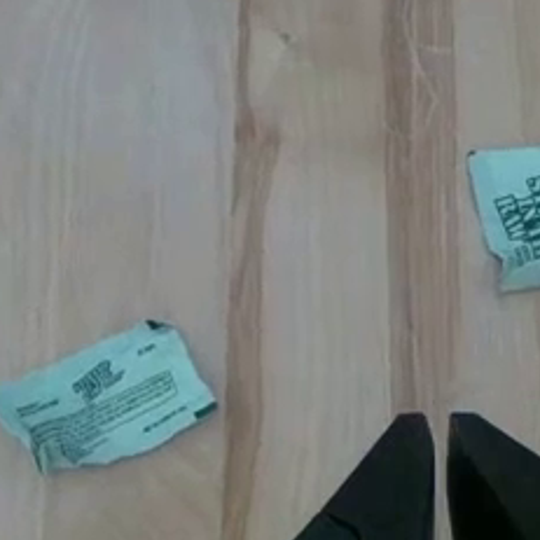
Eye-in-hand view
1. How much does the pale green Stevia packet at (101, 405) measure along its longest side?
Estimated 0.049 meters.
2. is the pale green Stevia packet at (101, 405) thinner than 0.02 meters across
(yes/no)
no
